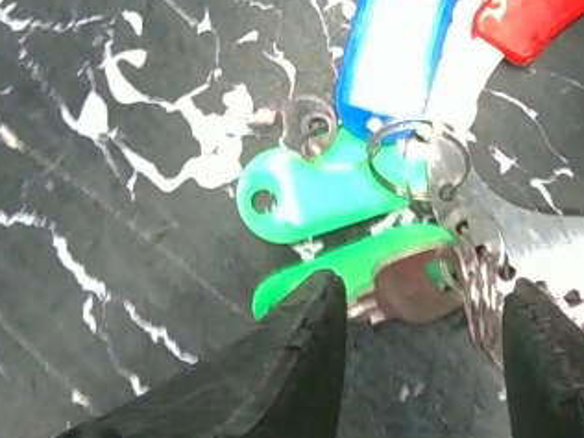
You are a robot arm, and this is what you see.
[request] what depth is the point at x=4, y=137 at
Round it. Tell me briefly.
[reply] Around 20 centimeters.
[request] Where along the depth axis is the point at x=209, y=117, counting from the camera? Round it. Tell me briefly.
[reply] Maybe 19 centimeters.
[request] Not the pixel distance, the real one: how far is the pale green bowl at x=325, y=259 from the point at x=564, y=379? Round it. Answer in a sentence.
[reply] I can't spot any pale green bowl.
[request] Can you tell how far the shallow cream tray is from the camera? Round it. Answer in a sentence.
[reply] I can't answer that: there isn't a shallow cream tray in the photo.
[request] How far back from the lens is the blue tag? Round it. Tell me briefly.
[reply] Around 18 centimeters.
